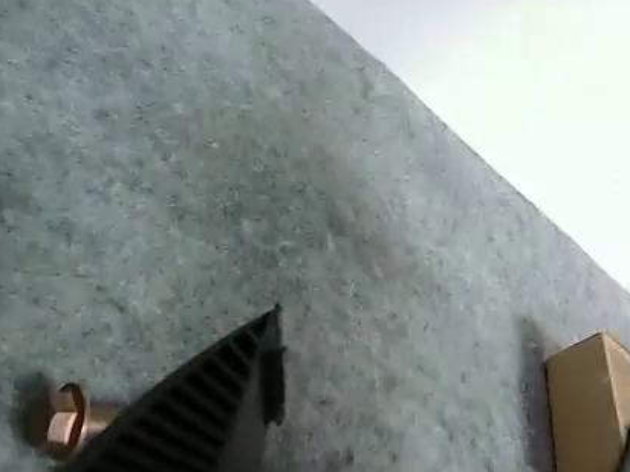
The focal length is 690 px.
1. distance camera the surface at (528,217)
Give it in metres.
about 0.523 metres
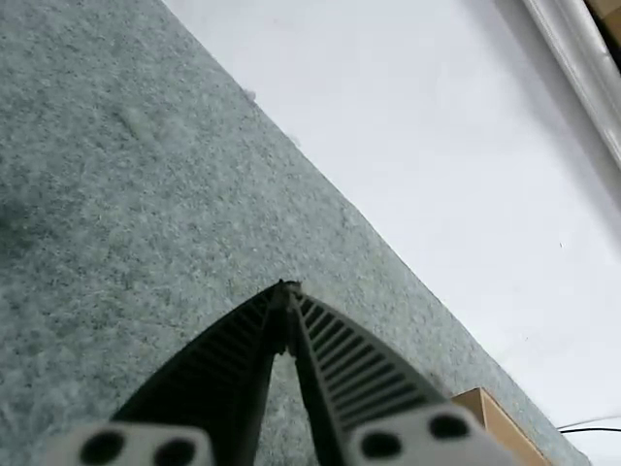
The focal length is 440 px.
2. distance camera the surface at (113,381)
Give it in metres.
about 0.192 metres
